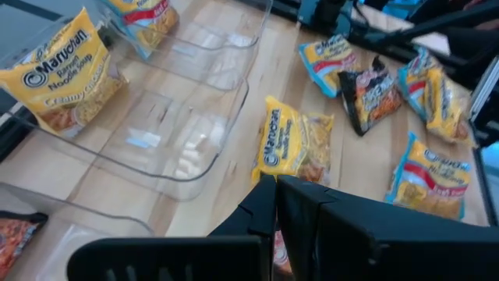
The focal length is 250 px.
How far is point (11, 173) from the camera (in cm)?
31.4
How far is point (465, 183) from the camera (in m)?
0.39
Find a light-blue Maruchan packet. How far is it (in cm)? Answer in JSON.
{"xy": [144, 19], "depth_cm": 41.5}
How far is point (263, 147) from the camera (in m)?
0.38
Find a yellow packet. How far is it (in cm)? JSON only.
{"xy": [65, 81], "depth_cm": 30.3}
